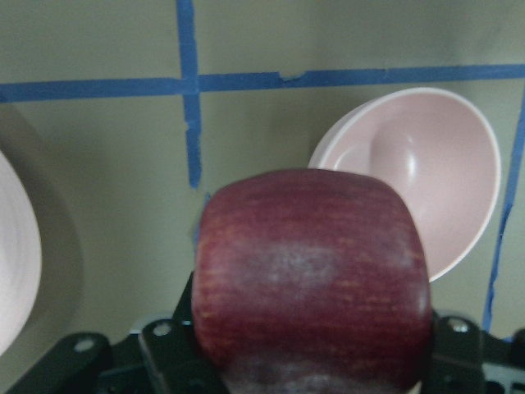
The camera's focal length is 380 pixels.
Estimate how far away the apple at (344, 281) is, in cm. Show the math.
Physical size ~ 6.6 cm
Opposite edges: (194, 281), (427, 281)
Size in pixels = 427 - 194 = 233 px
Distance = focal length * physical size / size in pixels = 380 * 6.6 / 233 = 10.8 cm
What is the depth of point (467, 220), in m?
0.25
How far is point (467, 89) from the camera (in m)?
0.27
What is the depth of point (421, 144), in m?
0.26
